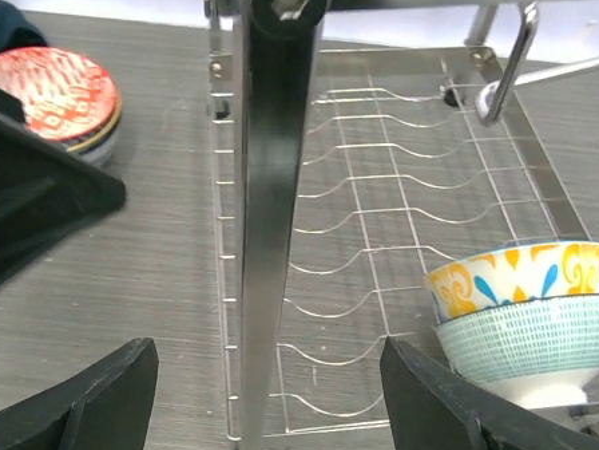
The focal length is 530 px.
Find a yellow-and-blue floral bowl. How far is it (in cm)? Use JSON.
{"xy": [518, 277], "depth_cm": 30.4}
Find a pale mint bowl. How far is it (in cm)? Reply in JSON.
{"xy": [535, 343], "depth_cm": 29.1}
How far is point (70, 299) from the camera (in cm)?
43.8
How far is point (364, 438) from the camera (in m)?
0.38
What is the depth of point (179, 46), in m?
0.62
